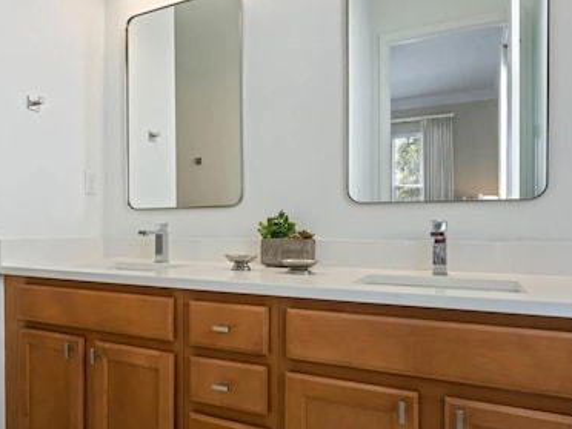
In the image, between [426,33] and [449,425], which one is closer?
[449,425]

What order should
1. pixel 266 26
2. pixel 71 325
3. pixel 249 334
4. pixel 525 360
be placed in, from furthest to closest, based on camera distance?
pixel 266 26, pixel 71 325, pixel 249 334, pixel 525 360

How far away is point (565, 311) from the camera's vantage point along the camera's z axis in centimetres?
109

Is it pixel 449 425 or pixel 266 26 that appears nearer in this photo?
pixel 449 425

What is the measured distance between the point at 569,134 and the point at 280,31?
1.10 m

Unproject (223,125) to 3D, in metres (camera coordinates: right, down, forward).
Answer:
(-0.28, -0.39, 2.15)

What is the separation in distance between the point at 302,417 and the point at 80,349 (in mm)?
852

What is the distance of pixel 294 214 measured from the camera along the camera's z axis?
1997mm

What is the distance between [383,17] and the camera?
1.89 m

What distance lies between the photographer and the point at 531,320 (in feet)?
3.69

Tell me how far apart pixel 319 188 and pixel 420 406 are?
37.6 inches

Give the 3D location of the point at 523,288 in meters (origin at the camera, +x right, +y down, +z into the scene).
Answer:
(0.64, 0.20, 1.42)

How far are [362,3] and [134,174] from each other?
1251mm

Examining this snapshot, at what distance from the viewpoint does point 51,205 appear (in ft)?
6.89

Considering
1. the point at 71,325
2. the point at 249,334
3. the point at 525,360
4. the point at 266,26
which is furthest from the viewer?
the point at 266,26

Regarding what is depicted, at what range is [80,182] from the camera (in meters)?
2.26

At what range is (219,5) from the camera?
216 cm

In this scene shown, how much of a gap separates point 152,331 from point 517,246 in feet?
3.94

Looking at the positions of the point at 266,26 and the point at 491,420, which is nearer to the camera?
the point at 491,420

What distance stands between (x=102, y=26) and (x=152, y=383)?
177 cm

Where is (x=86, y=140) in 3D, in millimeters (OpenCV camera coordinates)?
(-956, -353, 2303)

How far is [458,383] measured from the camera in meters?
1.18

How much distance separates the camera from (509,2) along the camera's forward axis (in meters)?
1.74
